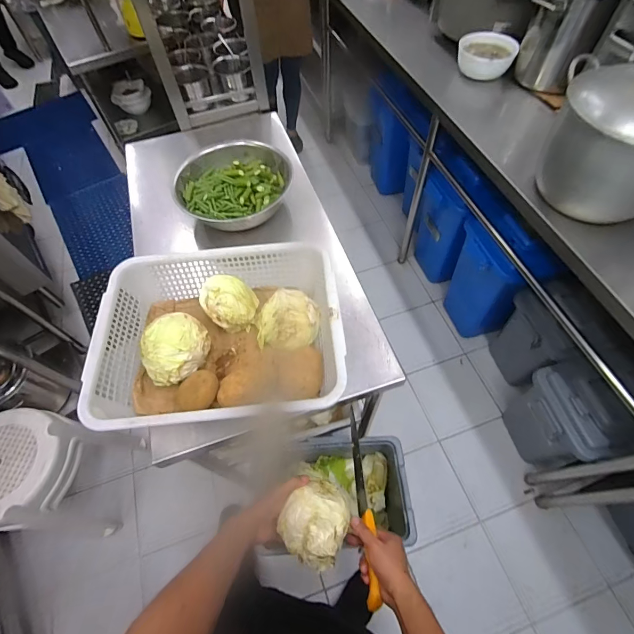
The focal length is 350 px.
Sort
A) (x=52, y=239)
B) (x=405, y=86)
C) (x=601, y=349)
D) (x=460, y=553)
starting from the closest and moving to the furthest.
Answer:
(x=601, y=349)
(x=460, y=553)
(x=405, y=86)
(x=52, y=239)

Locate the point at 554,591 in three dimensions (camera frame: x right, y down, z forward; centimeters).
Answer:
(83.2, 96.3, 123.5)

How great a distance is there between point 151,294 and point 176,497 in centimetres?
109.7

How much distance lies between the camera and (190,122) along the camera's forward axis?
3.910ft

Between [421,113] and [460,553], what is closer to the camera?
[460,553]

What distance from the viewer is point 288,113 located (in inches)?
99.31

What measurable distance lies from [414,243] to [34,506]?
6.211 ft

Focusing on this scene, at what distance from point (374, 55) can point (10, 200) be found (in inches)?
71.91

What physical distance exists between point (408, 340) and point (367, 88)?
4.667 feet

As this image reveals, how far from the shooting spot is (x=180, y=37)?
122.2 cm

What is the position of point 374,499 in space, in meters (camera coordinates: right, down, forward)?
(0.169, 0.534, 1.031)

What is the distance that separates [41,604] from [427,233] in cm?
212.6

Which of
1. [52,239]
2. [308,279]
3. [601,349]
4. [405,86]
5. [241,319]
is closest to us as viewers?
[241,319]

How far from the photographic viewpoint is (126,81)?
1841 mm

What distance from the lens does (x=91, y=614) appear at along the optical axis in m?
1.251

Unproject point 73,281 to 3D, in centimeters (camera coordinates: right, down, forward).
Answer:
(-136.9, -20.2, 198.2)

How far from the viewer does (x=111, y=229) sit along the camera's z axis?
2.337 m

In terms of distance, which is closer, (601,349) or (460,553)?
(601,349)

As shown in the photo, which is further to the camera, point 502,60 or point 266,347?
point 502,60

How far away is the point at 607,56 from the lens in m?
0.943

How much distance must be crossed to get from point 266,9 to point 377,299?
172.8 cm

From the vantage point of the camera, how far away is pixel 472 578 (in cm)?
129.2

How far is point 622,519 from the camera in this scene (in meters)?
1.353
